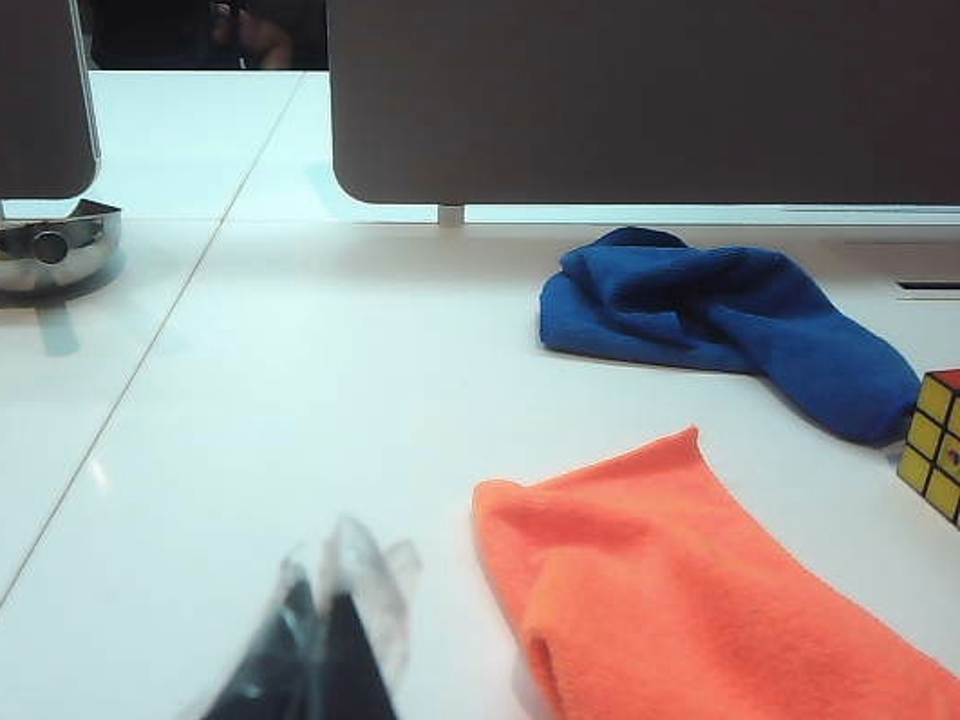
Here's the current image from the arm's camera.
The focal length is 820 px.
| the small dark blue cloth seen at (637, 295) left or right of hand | right |
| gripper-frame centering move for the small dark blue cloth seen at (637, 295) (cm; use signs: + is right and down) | 15.4, 17.1 |
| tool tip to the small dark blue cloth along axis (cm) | 37.9 |
